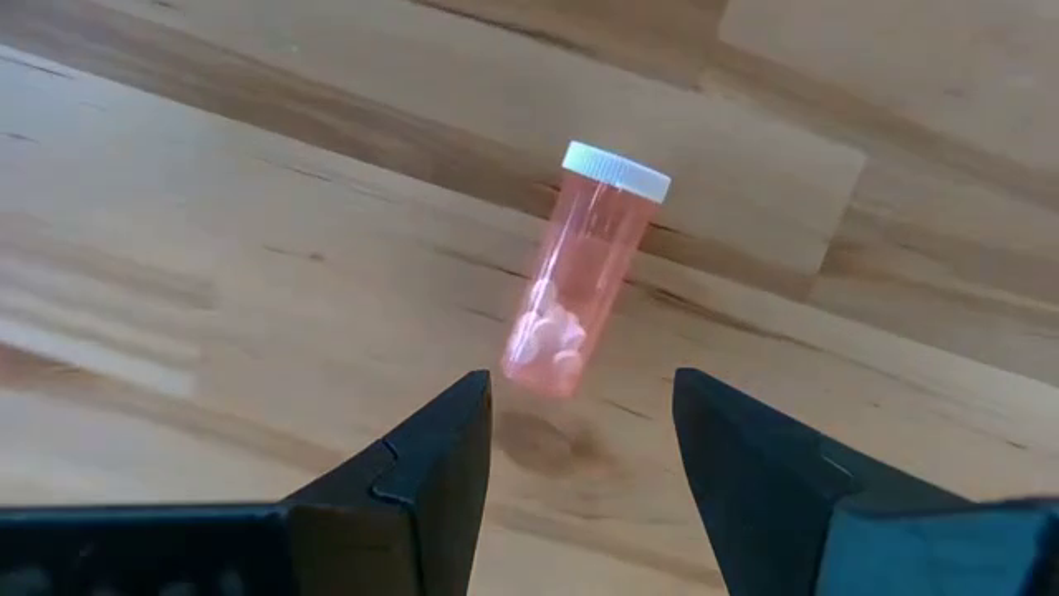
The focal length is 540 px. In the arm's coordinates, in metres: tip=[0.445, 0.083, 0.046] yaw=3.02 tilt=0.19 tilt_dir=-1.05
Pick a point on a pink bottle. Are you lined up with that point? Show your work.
Pink bottle: at (578, 272)
Going straight down, the gripper lands at: (595, 335)
Gap right in the image ~ -0.004 m
Gap up in the image ~ 0.018 m
Image right, in the arm's axes = (cos(yaw), sin(yaw)) = (cos(3.02), sin(3.02)) = (-0.993, 0.121)
Image up, in the arm's axes = (-sin(yaw), cos(yaw)) = (-0.121, -0.993)
Move = gap right * image right + gap up * image up = -0.004 * (-0.993, 0.121) + 0.018 * (-0.121, -0.993) = (0.002, -0.018) m
New position = tip + move = (0.445, 0.083) + (0.002, -0.018) = (0.447, 0.065) m
Distance to move = sqrt(0.002**2 + (-0.018)**2) = 0.018 m
Lined up (within 0.02 m)? 0.018 < 0.02, so yes
